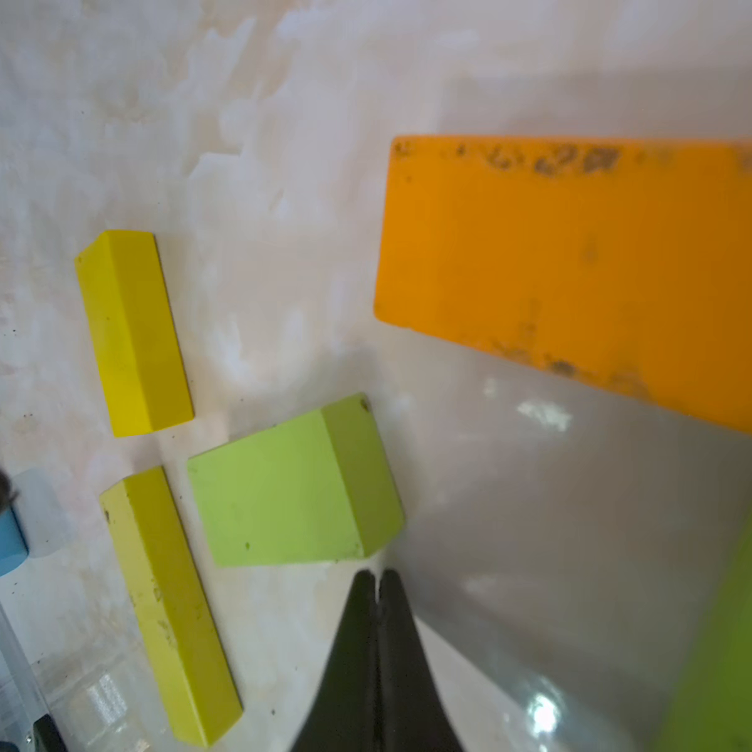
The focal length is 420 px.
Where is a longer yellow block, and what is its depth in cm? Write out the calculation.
Pixel: (169, 605)
Endpoints: (138, 621), (206, 598)
Apparent size = sqrt((206 - 138)^2 + (621 - 598)^2) = 72 px
Actual size: about 2.7 cm
Distance from the camera = focal length * actual size / apparent size = 420 * 2.7 / 72 = 15.8 cm
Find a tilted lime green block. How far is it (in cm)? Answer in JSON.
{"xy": [290, 494], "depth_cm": 9.2}
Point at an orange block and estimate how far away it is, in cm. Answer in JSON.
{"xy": [673, 273], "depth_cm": 4.8}
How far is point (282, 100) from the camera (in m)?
0.10
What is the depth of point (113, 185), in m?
0.15
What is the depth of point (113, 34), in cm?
13.8
